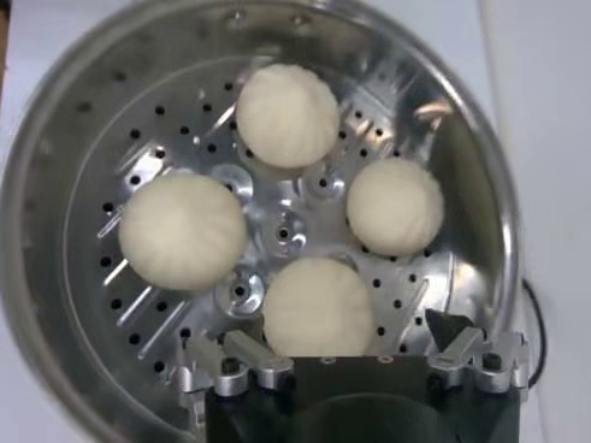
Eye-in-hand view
Q1. If I drew a straight line from the surface at column 553, row 405 to the surface at column 119, row 317, how long would it be in cm? Round it. Just the number.
A1. 49

Q2. Tell me the distance from the viewpoint to the surface at column 537, row 230. Report lengths in cm. Round it. Just the number.
A2. 48

Q3. How far off is the surface at column 553, row 405 from whoever took this picture in cm? Round it. Just the number.
A3. 45

Q4. Depth of the surface at column 119, row 317 from the viewer in cm? Round it. Just the number.
A4. 26

